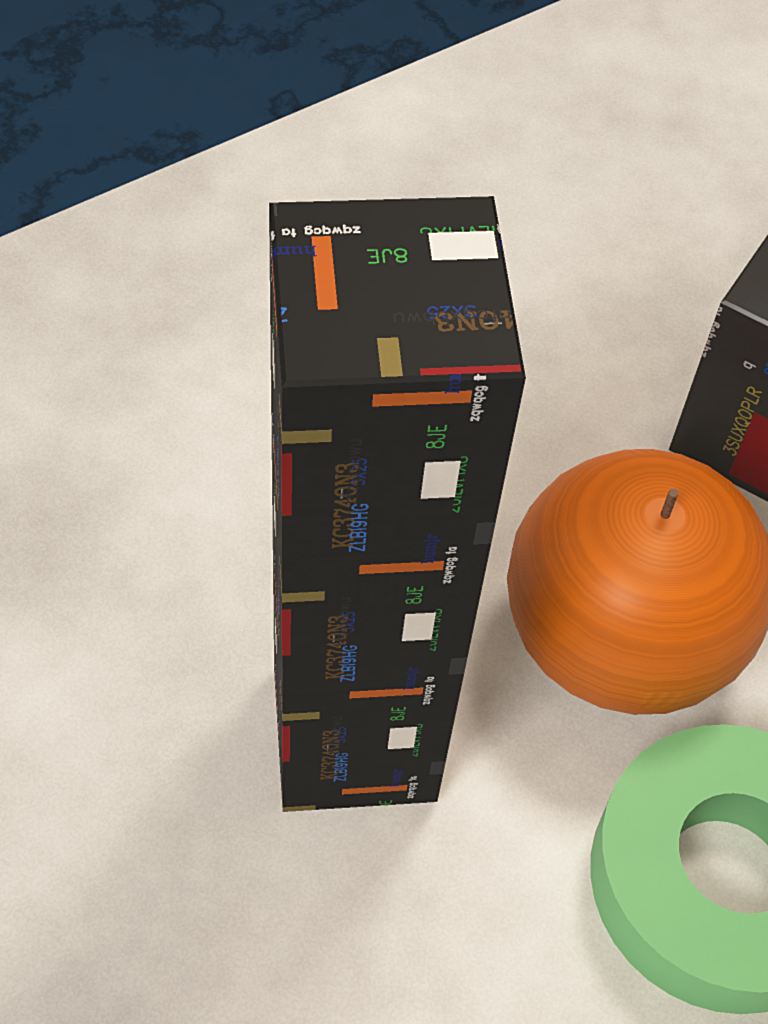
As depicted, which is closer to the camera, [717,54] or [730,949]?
[730,949]

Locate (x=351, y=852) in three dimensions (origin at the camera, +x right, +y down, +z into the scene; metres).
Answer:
(-0.009, 0.090, 0.416)

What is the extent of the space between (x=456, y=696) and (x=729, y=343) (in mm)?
141

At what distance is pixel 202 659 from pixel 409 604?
0.128 m

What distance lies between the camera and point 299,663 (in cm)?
34.9

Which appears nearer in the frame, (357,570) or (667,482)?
(357,570)

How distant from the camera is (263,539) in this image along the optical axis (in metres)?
0.467

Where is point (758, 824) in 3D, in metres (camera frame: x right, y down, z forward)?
(0.100, 0.083, 0.420)

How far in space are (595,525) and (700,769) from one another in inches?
2.81

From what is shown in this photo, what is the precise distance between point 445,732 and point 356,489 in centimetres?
11.2

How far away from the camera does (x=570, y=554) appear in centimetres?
40.1

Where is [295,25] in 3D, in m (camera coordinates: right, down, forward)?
(-0.101, -0.555, 1.800)

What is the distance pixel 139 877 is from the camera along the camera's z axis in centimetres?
40.9

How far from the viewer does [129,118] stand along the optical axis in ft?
5.590

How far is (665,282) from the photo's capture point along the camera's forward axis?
1.741 ft

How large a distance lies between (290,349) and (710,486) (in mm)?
174

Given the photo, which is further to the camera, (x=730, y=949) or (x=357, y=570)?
(x=730, y=949)

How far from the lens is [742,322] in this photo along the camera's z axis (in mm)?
434

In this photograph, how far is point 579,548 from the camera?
400 mm

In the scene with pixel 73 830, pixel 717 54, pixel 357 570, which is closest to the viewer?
pixel 357 570

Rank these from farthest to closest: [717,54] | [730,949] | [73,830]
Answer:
[717,54] > [73,830] > [730,949]

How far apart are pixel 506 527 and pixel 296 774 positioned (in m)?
0.113

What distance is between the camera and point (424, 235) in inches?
11.20
